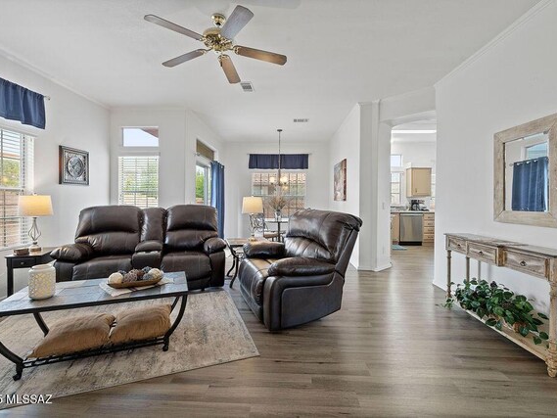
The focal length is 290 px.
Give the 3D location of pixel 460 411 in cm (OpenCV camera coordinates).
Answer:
(102, 114, 162)

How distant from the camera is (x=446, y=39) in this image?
9.42ft

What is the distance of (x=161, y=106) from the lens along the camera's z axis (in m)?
5.06

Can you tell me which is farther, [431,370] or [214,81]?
[214,81]

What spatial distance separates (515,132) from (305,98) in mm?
2831

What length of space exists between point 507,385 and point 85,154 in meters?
5.70

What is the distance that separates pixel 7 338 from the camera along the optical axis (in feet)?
7.99

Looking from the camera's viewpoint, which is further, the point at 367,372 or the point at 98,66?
the point at 98,66

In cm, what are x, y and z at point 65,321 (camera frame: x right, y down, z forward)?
(-162, 86, 218)

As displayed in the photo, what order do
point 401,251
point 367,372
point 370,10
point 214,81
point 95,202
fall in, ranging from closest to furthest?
point 367,372, point 370,10, point 214,81, point 95,202, point 401,251

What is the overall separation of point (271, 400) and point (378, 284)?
279cm

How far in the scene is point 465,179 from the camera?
3.41 metres

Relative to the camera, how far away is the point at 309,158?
794 cm

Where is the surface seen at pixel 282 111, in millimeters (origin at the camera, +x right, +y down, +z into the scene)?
(69, -1793, 5266)

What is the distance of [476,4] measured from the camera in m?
2.35

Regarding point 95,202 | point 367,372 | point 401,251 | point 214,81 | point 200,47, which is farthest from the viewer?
point 401,251

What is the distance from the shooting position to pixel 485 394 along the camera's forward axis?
5.80 ft

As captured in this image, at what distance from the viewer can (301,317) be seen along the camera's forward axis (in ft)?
8.54

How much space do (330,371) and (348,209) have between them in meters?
4.04

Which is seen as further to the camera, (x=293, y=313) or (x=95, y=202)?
(x=95, y=202)

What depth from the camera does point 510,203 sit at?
266 centimetres

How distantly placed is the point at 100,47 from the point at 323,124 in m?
4.28

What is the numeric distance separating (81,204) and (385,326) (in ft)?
15.4
